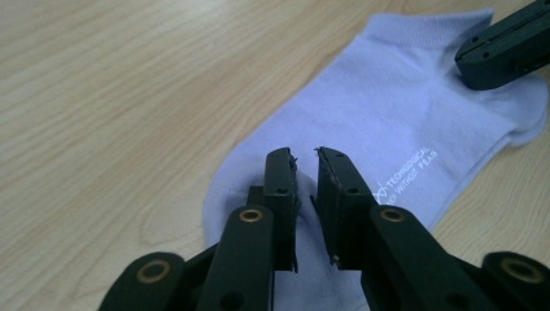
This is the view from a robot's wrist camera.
**Question:** Please report the distance between the lens and the pale sock at (389, 130). [centimeters]
**Answer:** 12.5

**Question:** Let me know the depth of the spot at pixel (507, 68). [centimeters]
**Answer:** 12.9

**Question:** Camera distance of the spot at pixel (161, 141) (centimeters)?
**Answer:** 13.0

**Question:** So how far away from us is the spot at pixel (419, 272) in this picture (centimeters)?
**Answer:** 5.0

**Question:** i need the depth for the spot at pixel (531, 223)
[centimeters]
**Answer:** 12.7

